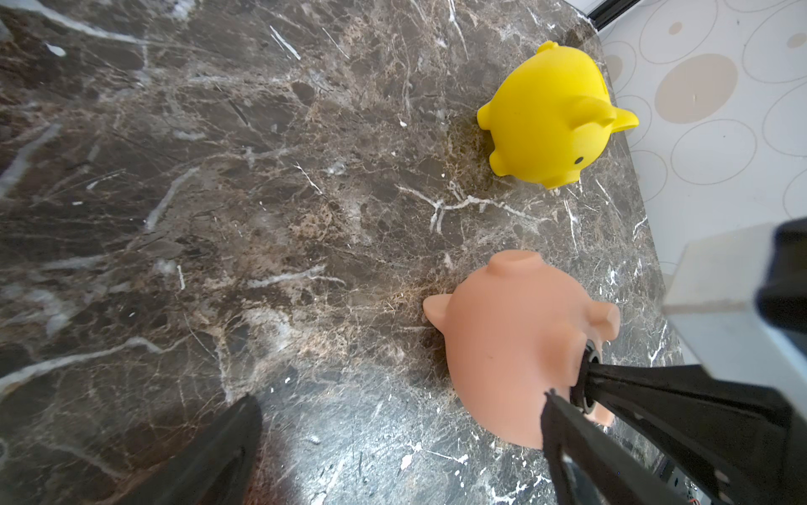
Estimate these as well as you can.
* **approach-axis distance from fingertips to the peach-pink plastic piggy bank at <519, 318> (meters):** 0.069
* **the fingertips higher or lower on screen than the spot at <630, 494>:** higher
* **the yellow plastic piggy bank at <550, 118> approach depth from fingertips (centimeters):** 20.5
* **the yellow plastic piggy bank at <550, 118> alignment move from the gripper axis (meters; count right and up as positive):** 0.132, 0.075
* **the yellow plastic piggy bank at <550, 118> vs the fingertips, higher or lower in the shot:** higher
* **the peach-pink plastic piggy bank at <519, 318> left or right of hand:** right
